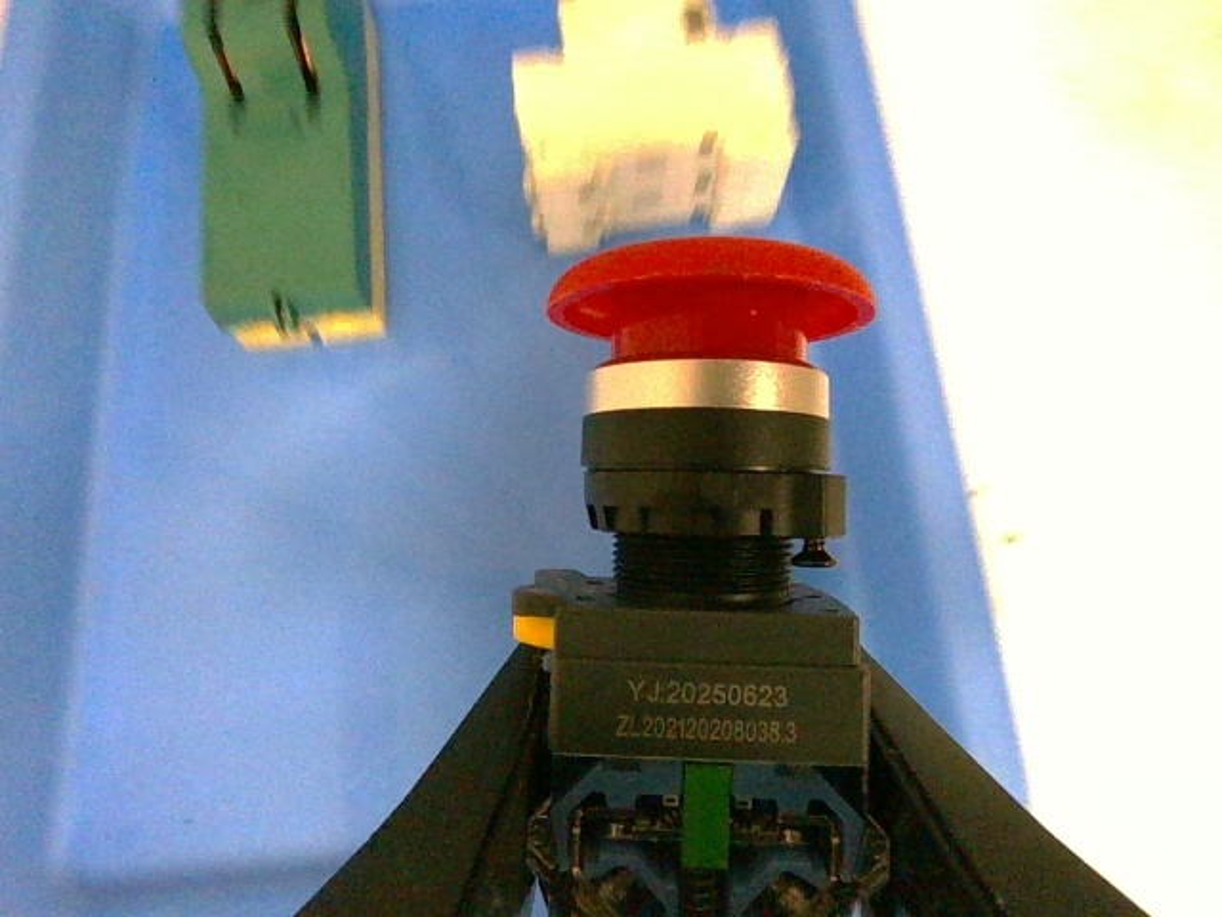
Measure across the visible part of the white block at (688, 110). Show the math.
Actual size ≈ 7.5 cm
Endpoints: (519, 133), (793, 96)
Apparent size = sqrt((793 - 519)^2 + (133 - 96)^2) = 276 px
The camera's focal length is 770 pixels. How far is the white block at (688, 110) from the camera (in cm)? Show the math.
Depth = focal length * actual size / apparent size = 770 * 7.5 / 276 = 20.9 cm
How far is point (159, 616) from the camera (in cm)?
20.6
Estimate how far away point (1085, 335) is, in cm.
23.4
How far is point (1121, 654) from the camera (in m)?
0.207
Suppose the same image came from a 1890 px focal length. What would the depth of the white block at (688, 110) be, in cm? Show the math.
Depth = focal length * actual size / apparent size = 1890 * 7.5 / 276 = 51.4 cm
